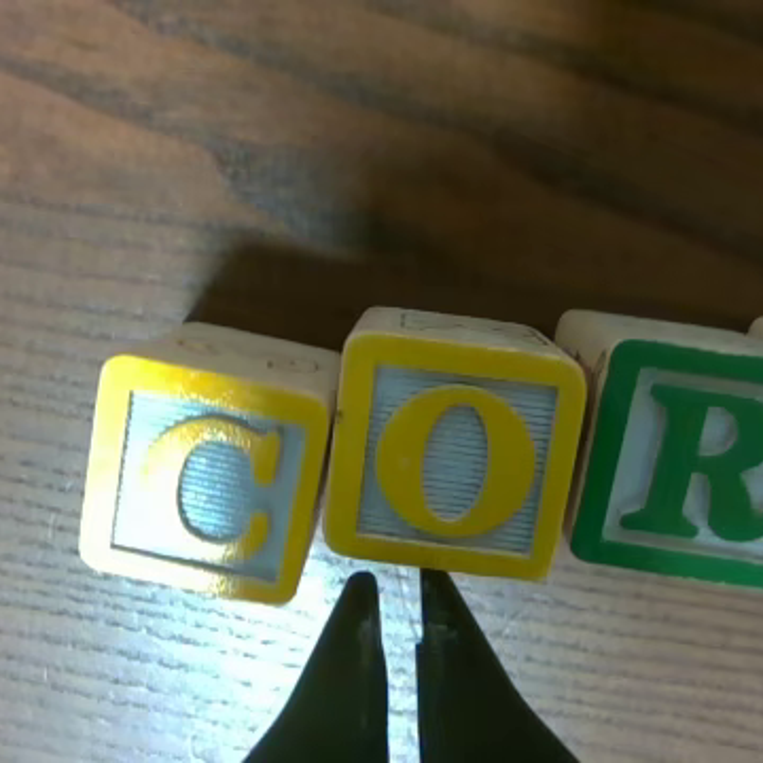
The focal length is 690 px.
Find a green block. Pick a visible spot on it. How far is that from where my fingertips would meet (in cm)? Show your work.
Where the fingertips would meet: pixel (377, 631), depth ≈ 9.5 cm
Green block: pixel (717, 435), depth ≈ 8.3 cm
Forward = object depth − fingertip depth = 8.3 − 9.5 = -1.2 cm
Right of the fingertips ≈ 4.1 cm
Down from the fingertips ≈ -2.8 cm
Straight-line distance = √(forward² + right² + down²) = √((-1.2)² + 4.1² + (-2.8)²) = 5.1 cm
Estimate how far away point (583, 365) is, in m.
0.09
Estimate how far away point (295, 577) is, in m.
0.09
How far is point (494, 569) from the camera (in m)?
0.09
